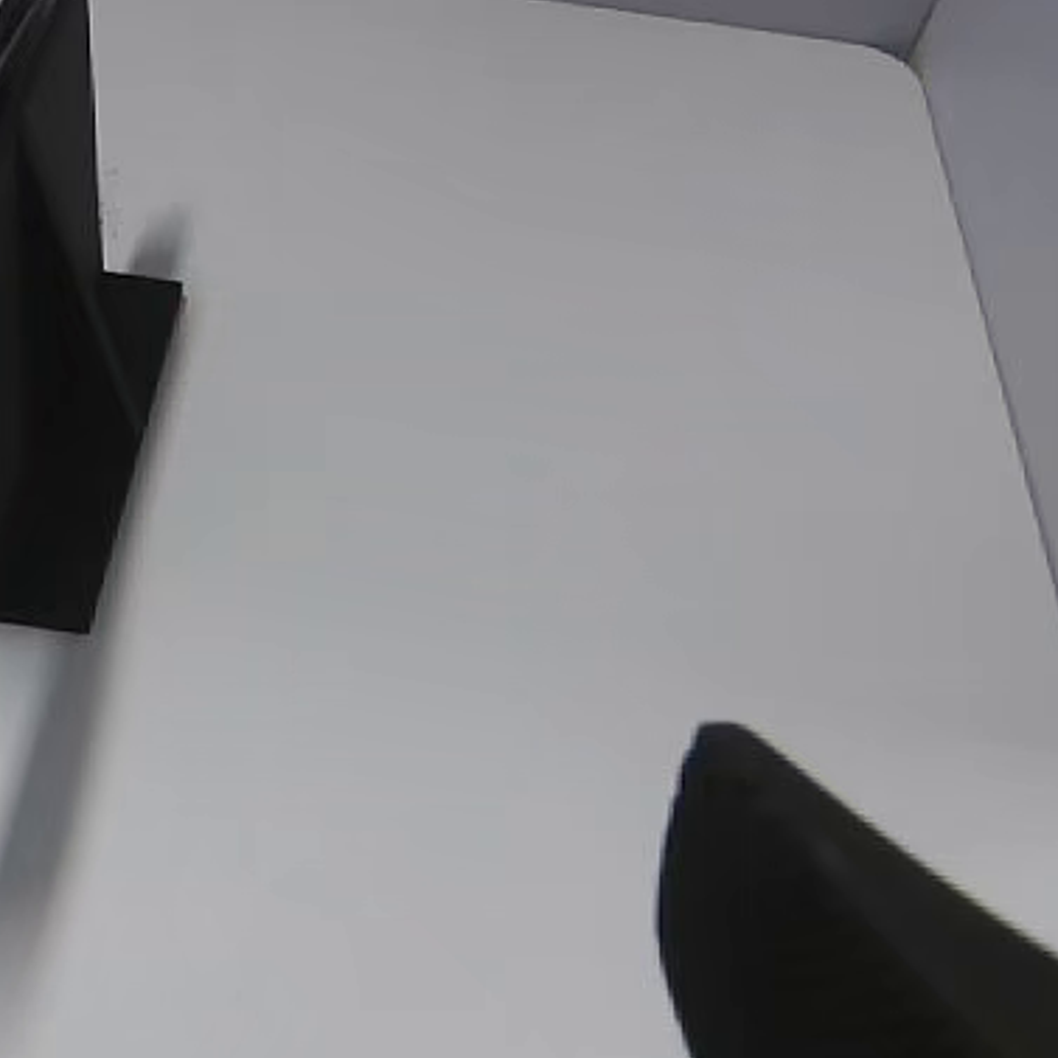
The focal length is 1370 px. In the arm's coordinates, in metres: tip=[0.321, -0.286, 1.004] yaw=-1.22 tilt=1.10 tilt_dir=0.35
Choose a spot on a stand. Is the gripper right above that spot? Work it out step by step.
Stand: at (32, 355)
Going straight down, the gripper lands: below the picture
Offset right in the picture ≈ -0.078 m
Offset up in the picture ≈ 0.246 m
Picture right, in the arm's axes = (cos(yaw), sin(yaw)) = (cos(-1.22), sin(-1.22)) = (0.344, -0.939)
Picture up, in the arm's axes = (-sin(yaw), cos(yaw)) = (0.939, 0.344)
Move = offset right × picture right + offset up × picture up = -0.078 × (0.344, -0.939) + 0.246 × (0.939, 0.344) = (0.204, 0.158) m
New position = tip + move = (0.321, -0.286) + (0.204, 0.158) = (0.525, -0.128) m
Distance to move = √(0.204² + 0.158²) = 0.258 m
Lined up (within 0.02 m)? 0.258 ≥ 0.02, so no
